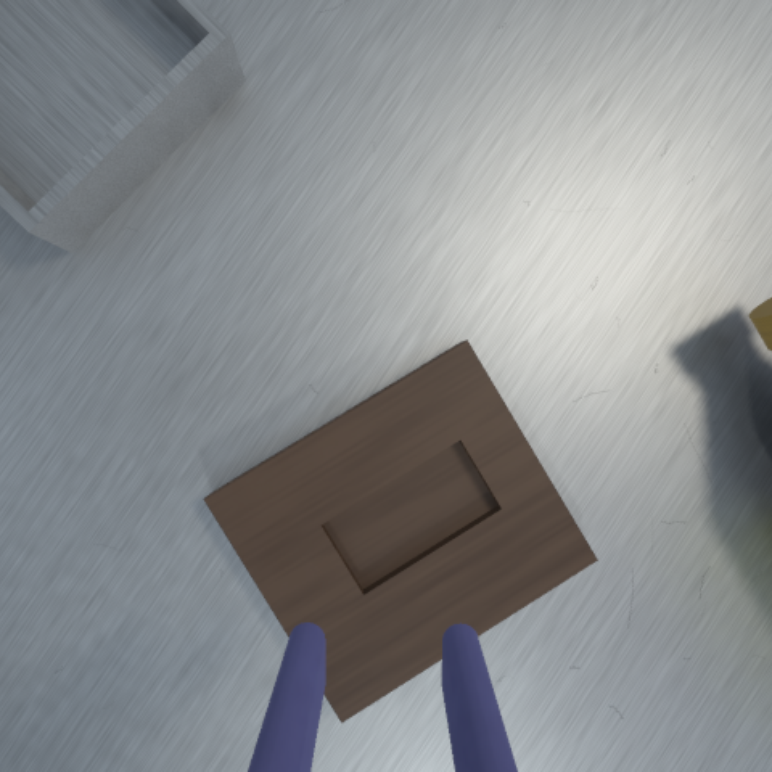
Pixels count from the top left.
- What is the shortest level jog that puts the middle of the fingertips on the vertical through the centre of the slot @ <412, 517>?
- about 17 mm
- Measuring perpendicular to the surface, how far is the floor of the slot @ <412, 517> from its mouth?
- about 6 mm
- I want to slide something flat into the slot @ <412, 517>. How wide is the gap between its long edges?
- about 29 mm
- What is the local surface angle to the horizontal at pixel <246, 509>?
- about 0 degrees
